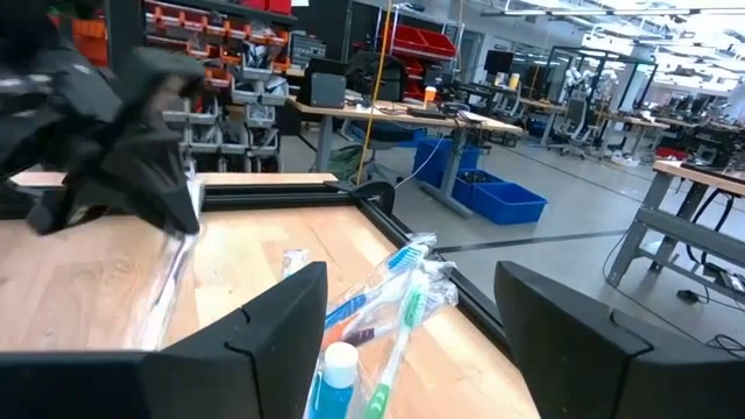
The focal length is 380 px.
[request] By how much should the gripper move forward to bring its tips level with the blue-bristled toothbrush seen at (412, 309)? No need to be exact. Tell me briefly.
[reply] About 78 millimeters along the axis.
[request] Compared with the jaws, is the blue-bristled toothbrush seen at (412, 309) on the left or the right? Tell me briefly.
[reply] Right for the blue-bristled toothbrush seen at (412, 309).
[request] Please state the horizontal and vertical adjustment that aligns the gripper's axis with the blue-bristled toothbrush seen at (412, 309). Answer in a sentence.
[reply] It's 10 millimeters right and 67 millimeters down in the gripper's frame.
